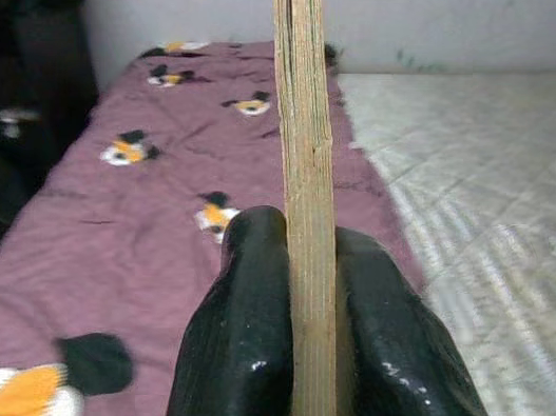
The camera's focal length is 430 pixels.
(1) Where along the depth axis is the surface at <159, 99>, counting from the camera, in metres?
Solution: 1.074 m
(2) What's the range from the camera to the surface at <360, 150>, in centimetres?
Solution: 86.3 cm
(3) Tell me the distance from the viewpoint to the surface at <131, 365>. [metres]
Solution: 0.473 m
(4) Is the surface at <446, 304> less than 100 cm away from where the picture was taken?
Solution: yes
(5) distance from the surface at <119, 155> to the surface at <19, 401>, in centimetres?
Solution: 53.0 cm
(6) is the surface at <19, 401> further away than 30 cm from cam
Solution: yes
